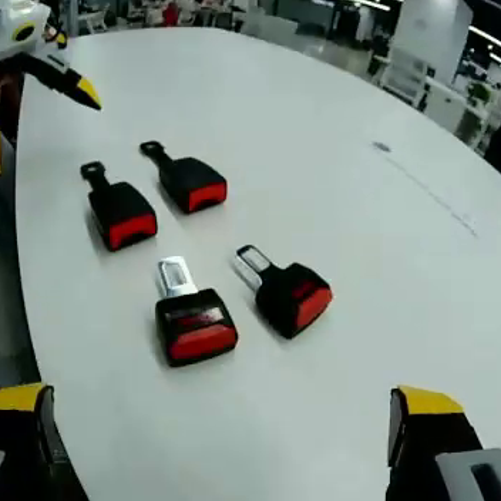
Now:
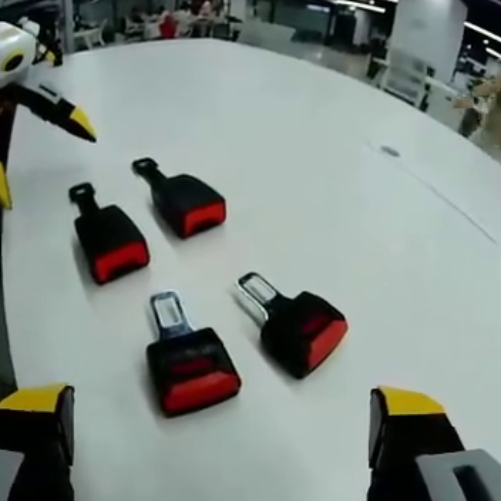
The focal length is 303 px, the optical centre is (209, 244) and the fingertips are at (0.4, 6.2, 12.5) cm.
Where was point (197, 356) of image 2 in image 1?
[200, 312]
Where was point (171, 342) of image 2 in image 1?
[177, 299]
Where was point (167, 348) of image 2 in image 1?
[174, 305]
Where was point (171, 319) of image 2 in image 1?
[177, 282]
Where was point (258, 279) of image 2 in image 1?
[254, 251]
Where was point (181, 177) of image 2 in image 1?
[186, 159]
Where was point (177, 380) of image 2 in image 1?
[182, 331]
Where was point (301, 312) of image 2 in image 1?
[291, 280]
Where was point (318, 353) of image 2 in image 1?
[305, 316]
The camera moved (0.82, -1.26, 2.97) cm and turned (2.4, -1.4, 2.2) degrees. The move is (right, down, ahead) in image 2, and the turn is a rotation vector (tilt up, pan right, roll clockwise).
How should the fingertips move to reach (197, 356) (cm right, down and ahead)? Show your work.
Same point in image 1: (200, 312)
Lens distortion: too large to triangulate
Estimated depth ~ 17.3 cm
Right of the camera ~ -0.7 cm
Down from the camera ~ 6.8 cm
From the fingertips = (right, down, depth) - fingertips = (-0.7, 6.8, 17.3) - (0.4, 6.2, 12.5) = (-1.1, 0.6, 4.8) cm
Between the fingers? no
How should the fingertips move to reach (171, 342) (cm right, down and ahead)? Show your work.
Same point in image 1: (177, 299)
Lens distortion: too large to triangulate
Estimated depth ~ 18.3 cm
Right of the camera ~ -2.4 cm
Down from the camera ~ 6.2 cm
From the fingertips = (right, down, depth) - fingertips = (-2.4, 6.2, 18.3) - (0.4, 6.2, 12.5) = (-2.8, 0.0, 5.8) cm
Between the fingers? no
